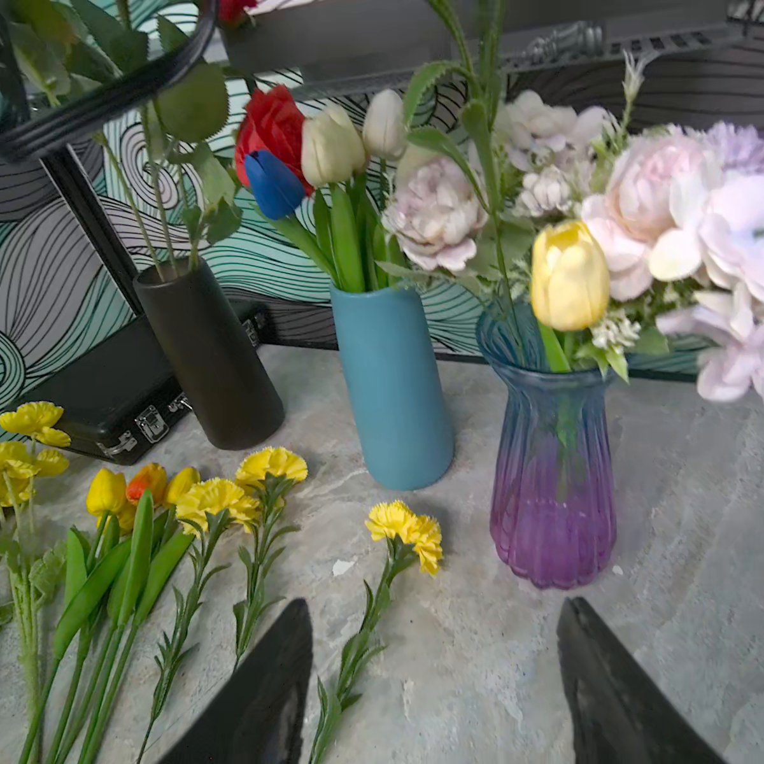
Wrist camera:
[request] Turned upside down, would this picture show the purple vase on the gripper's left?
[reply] Yes
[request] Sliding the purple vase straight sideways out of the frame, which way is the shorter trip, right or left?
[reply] Right
